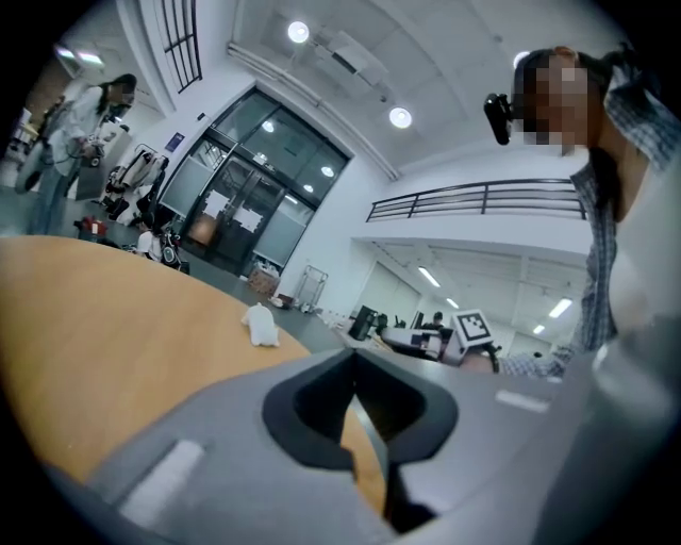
Question: Taking 3 m as the threshold, is point (380, 253) beyond it from the camera? Yes or no?
Answer: Yes

Question: So how far away from us is point (196, 258) in this picture?
Answer: Somewhere near 2.57 m.

Question: Find the depth of point (250, 315).
Answer: Its depth is about 0.51 m.

Question: Could you check which is nearer to the camera, point (235, 148) or point (281, 144)?
Answer: point (235, 148)

Question: If you stretched a string from point (196, 258) straight to point (281, 144), how long would it be?
Answer: My estimate is 3.28 m.

Question: What's the distance from my viewpoint to point (460, 270)?
Answer: The camera is 3.39 m from point (460, 270).

Question: Please tell me the depth of point (289, 225) as seen from the camera.
Answer: It's about 3.73 m away.

